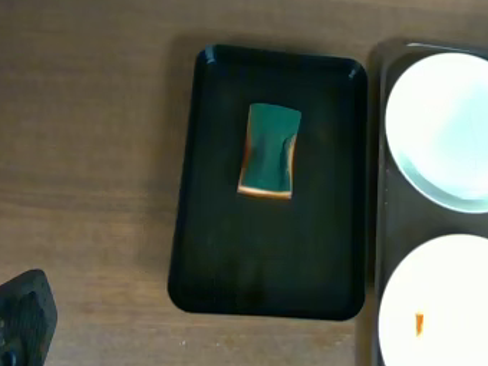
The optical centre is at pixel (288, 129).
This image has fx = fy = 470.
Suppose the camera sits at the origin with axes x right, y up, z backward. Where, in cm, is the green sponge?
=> -2.5, -5.4, -48.4
